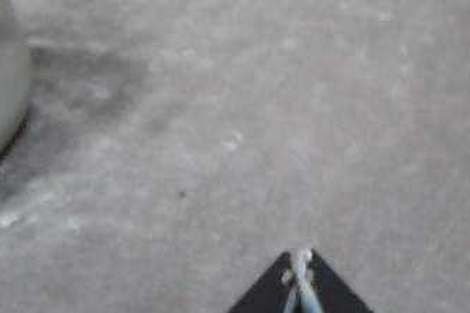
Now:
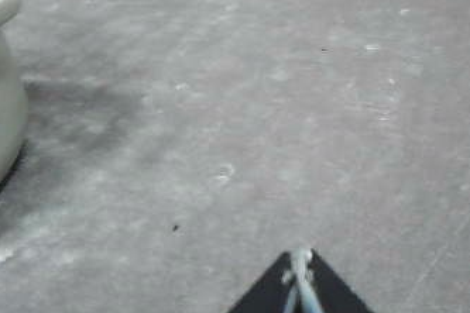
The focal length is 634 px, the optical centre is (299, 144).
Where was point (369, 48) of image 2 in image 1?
[381, 17]
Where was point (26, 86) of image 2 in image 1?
[31, 51]
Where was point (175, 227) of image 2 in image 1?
[182, 194]
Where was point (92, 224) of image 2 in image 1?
[98, 190]
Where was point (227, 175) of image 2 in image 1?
[235, 143]
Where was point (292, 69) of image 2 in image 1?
[302, 38]
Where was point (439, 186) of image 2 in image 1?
[451, 157]
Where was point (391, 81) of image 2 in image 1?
[403, 50]
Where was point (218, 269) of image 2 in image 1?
[224, 237]
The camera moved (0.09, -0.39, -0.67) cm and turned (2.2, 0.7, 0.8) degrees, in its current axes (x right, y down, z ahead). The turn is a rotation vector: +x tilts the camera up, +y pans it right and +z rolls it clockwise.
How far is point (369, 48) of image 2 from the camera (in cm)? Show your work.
Match in image 1: (381, 17)
Lens distortion: small
Corrected for the turn = (381, 17) rotated by (-2.2, -0.7, -0.8) degrees = (371, 41)
Disparity in y = 41 - 48 = -7 px, too small to triangulate
Estimated depth ≈ 51.8 cm
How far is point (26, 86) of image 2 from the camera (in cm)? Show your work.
Match in image 1: (31, 51)
Lens distortion: small
Corrected for the turn = (31, 51) rotated by (-2.2, -0.7, -0.8) degrees = (22, 79)
Disparity in y = 79 - 86 = -7 px, too small to triangulate
Estimated depth ≈ 49.0 cm
